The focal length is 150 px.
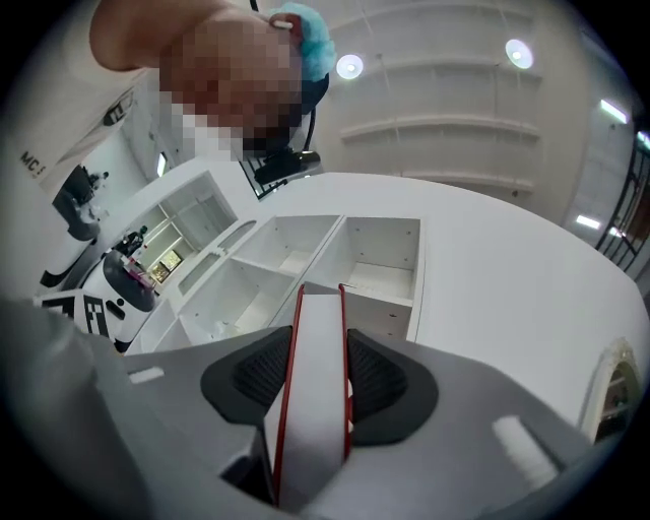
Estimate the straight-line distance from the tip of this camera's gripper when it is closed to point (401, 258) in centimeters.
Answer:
58.2

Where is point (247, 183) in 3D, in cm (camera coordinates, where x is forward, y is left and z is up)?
(218.4, 120.6, 117.8)

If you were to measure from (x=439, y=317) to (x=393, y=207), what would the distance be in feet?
2.799

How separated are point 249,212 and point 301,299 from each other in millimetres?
2461

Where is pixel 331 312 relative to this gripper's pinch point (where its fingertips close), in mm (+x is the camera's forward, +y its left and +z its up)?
(1, -13, 13)

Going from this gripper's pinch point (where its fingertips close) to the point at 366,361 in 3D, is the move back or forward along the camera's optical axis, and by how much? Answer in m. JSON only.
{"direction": "back", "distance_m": 0.031}

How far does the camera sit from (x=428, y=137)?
265.0 cm

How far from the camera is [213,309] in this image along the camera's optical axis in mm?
574

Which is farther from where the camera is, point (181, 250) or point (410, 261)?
point (181, 250)

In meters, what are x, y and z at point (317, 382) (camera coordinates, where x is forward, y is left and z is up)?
(0.080, 0.003, -0.078)

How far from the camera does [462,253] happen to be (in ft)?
1.900

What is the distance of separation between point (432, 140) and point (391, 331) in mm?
4420

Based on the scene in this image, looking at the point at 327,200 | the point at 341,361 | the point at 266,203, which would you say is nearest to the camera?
the point at 341,361

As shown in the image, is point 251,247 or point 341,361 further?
point 251,247

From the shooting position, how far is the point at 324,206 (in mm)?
1405

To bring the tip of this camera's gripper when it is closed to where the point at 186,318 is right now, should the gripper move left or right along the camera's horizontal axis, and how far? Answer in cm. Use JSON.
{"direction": "left", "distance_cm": 52.9}

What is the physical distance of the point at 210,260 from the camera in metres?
0.682

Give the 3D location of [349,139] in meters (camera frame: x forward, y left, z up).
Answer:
(3.476, -0.718, 3.112)

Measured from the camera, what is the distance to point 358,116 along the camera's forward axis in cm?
297.5

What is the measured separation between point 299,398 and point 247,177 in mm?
2822

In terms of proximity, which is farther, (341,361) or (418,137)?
(418,137)

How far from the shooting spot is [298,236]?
829mm

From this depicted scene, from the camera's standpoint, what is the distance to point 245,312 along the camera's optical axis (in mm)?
697

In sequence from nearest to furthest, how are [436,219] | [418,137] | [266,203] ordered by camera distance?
1. [436,219]
2. [266,203]
3. [418,137]

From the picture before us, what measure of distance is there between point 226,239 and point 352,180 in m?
1.666

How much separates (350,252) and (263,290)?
17.88 inches

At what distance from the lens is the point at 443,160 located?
2.853 meters
